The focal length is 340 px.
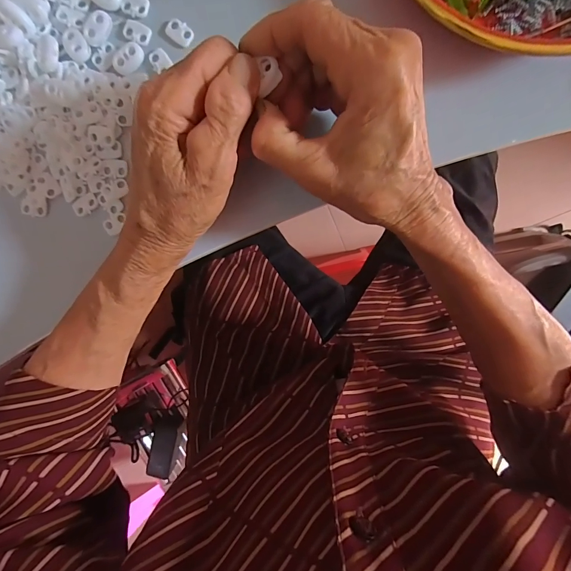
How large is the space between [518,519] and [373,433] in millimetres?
110

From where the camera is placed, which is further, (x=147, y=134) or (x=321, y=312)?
(x=321, y=312)

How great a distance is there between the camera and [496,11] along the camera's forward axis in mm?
201

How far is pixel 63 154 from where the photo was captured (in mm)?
230

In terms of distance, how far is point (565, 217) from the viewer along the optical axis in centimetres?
90.9

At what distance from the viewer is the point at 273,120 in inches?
6.57

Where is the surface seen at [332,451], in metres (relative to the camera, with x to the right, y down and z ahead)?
(0.033, 0.115, 0.235)

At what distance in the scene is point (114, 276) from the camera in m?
0.200

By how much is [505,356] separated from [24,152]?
35.6cm

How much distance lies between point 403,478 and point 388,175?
187 mm

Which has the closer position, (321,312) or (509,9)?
(509,9)

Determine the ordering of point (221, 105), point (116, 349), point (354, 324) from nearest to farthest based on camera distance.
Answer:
point (221, 105) → point (116, 349) → point (354, 324)

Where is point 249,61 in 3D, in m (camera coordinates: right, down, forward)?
(-0.018, -0.110, 0.166)

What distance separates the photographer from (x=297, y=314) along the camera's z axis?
391mm

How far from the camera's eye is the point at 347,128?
160 mm

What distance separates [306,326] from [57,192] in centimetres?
25.9

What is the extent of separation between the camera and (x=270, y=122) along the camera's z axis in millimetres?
167

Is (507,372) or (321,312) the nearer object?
(507,372)

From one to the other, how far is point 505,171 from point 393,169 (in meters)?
0.983

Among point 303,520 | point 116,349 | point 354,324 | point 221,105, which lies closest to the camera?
point 221,105

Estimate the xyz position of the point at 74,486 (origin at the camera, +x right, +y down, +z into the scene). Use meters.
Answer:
(-0.138, 0.132, 0.222)

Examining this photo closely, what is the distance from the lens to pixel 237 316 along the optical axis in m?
0.401

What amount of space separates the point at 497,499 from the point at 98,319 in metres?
0.252
